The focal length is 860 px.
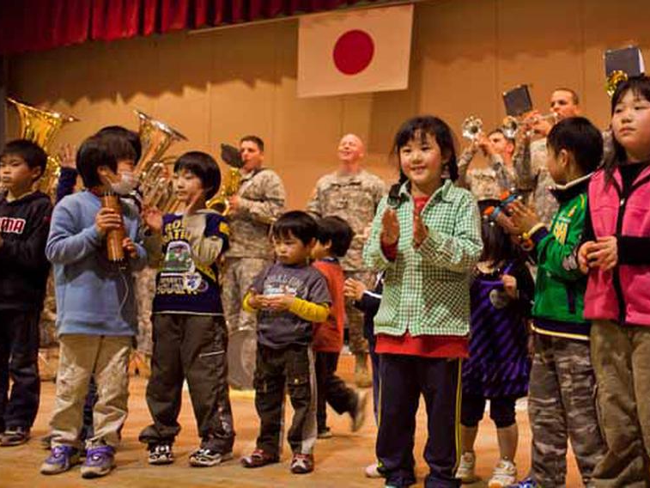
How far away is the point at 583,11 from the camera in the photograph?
277 inches

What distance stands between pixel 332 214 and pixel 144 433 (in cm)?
261

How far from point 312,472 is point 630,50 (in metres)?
1.87

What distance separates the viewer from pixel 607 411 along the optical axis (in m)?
2.30

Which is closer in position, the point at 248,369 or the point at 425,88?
the point at 248,369

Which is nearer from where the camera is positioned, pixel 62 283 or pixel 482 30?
pixel 62 283

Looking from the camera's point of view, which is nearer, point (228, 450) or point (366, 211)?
point (228, 450)

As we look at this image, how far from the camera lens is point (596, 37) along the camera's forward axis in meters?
6.96

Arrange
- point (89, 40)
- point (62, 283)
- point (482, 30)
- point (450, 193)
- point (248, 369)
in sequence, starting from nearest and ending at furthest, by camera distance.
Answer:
point (450, 193)
point (62, 283)
point (248, 369)
point (482, 30)
point (89, 40)

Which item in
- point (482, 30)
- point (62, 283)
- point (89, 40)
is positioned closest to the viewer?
point (62, 283)

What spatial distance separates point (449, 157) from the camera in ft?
9.17

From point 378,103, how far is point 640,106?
5.75 meters

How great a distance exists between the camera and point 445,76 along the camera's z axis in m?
7.66

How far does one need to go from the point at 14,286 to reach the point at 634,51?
269 centimetres

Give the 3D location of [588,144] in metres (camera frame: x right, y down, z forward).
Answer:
(0.81, -0.31, 2.64)

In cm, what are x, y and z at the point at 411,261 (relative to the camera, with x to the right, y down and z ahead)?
(27, 5, 267)

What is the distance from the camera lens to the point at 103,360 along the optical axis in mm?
3251

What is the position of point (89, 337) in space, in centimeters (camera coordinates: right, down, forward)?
(-88, 35, 322)

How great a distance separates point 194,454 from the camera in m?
3.26

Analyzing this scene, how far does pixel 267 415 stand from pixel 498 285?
1025 mm

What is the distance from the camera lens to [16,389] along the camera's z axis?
12.2 feet

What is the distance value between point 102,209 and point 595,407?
1857 millimetres

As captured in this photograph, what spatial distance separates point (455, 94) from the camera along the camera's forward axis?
761cm
